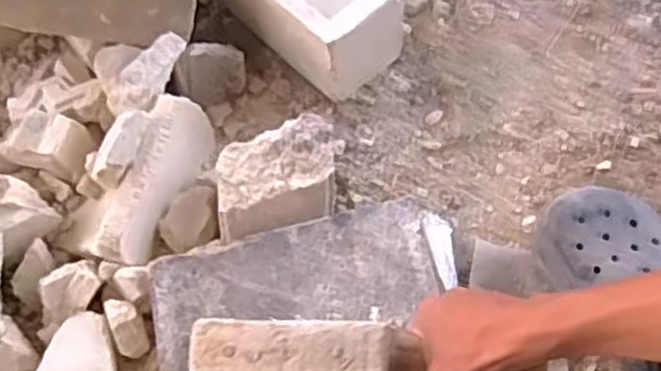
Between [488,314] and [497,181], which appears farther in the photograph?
[497,181]

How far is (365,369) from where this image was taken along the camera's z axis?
510 mm

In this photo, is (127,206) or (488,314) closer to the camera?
(488,314)

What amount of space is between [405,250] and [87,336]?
0.959 feet

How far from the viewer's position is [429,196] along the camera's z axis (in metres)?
0.763

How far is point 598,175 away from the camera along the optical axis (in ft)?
2.412

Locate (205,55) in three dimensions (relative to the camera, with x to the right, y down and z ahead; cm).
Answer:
(-12.0, -12.5, 79.0)

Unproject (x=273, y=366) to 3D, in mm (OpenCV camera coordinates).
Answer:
(-38, 125, 522)

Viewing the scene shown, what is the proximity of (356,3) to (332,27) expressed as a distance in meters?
0.035

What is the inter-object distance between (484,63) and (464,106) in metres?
0.054

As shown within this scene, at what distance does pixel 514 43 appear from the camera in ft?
2.707

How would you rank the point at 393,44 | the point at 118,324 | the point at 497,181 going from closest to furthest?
the point at 118,324
the point at 497,181
the point at 393,44

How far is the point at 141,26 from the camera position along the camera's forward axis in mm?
791

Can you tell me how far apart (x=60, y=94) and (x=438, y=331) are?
0.496 m

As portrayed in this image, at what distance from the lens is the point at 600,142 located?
0.753 m

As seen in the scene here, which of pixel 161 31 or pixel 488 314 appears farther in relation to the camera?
pixel 161 31

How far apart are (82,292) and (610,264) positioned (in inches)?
18.29

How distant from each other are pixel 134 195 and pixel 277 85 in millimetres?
217

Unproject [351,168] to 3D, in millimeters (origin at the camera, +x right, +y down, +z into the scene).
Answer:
(24, -16, 791)

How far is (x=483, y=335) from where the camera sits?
491 millimetres

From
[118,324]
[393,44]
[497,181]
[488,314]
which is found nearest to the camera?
[488,314]

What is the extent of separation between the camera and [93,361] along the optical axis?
0.677 metres

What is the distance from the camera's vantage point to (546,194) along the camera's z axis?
29.04 inches
